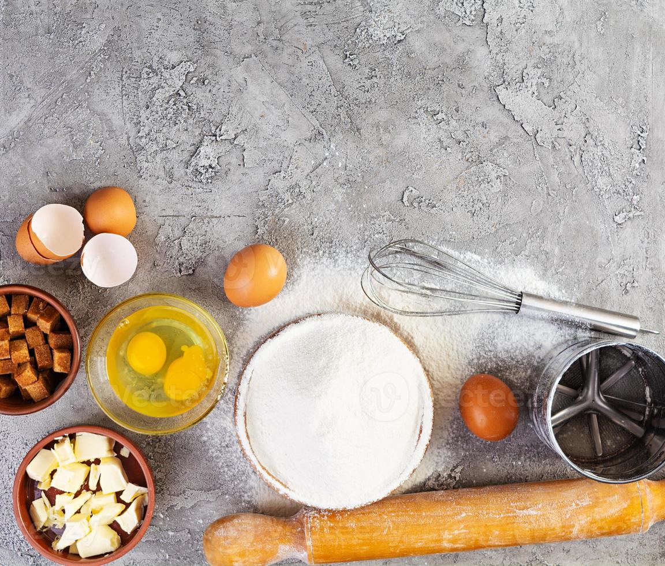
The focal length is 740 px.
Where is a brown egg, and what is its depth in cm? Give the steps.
Location: (488, 407)
Edges: (472, 375), (504, 438)
Span in pixels = sqrt((504 - 472)^2 + (438 - 375)^2) = 71 px
Actual span: about 5.9 cm
Depth = focal length * actual span / span in pixels = 740 * 5.9 / 71 = 61.5 cm
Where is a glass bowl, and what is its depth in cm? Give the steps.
Location: (110, 394)
Edges: (86, 369), (227, 365)
Span in pixels = sqrt((227 - 86)^2 + (369 - 365)^2) = 141 px
Actual span: about 11.8 cm
Depth = focal length * actual span / span in pixels = 740 * 11.8 / 141 = 61.9 cm
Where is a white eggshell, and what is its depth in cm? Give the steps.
Location: (108, 260)
Edges: (81, 260), (138, 260)
Span in pixels = 138 - 81 = 57 px
Actual span: about 4.7 cm
Depth = focal length * actual span / span in pixels = 740 * 4.7 / 57 = 61.0 cm
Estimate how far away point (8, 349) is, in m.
0.600
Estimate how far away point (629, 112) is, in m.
0.669
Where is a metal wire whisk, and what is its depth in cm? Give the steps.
Location: (467, 291)
Edges: (367, 269), (656, 331)
Span in pixels = sqrt((656 - 367)^2 + (331 - 269)^2) = 296 px
Actual span: about 26.0 cm
Depth = focal length * actual span / span in pixels = 740 * 26.0 / 296 = 65.0 cm
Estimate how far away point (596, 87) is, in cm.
66.9
